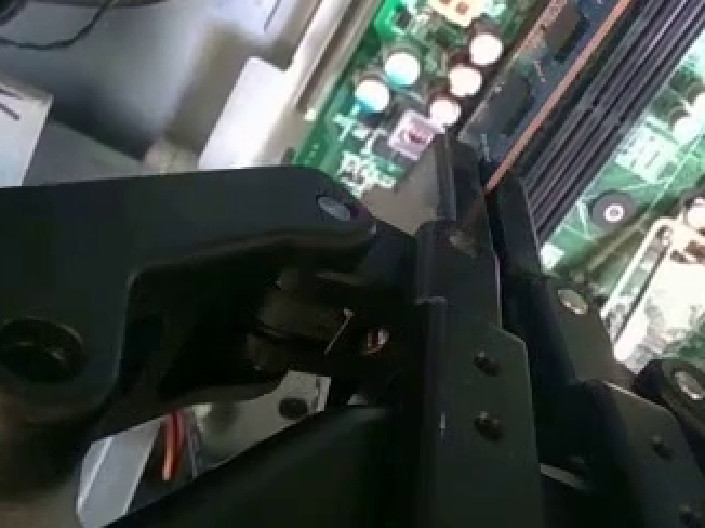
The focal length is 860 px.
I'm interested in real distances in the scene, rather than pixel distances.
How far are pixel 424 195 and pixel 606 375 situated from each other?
49mm

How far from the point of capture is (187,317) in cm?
9.6

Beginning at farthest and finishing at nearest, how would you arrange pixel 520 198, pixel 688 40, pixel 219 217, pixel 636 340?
pixel 636 340 → pixel 688 40 → pixel 520 198 → pixel 219 217

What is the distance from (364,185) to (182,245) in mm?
136

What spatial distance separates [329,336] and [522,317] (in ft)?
0.088

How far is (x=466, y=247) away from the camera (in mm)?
119

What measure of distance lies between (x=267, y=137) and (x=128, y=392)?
0.139 m

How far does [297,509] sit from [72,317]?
0.025m

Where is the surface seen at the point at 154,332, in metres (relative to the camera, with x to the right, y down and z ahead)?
(-0.021, 0.007, 0.093)

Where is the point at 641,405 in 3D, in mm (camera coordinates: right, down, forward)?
(33, 16, 96)

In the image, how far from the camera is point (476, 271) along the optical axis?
0.373 feet

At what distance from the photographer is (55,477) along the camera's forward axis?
0.237 ft

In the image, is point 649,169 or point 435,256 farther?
point 649,169

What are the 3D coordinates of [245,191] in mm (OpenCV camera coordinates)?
(-13, -9, 104)

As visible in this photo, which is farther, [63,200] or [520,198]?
[520,198]

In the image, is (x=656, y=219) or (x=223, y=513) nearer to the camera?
(x=223, y=513)

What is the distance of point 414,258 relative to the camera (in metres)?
0.115

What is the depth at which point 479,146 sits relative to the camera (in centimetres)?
16.3

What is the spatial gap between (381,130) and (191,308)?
0.126 meters

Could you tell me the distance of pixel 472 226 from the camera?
12.8cm

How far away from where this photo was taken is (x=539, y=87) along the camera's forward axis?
0.163 m

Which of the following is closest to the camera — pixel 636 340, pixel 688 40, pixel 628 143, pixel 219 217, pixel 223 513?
pixel 223 513

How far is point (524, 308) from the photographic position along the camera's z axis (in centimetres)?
11.8
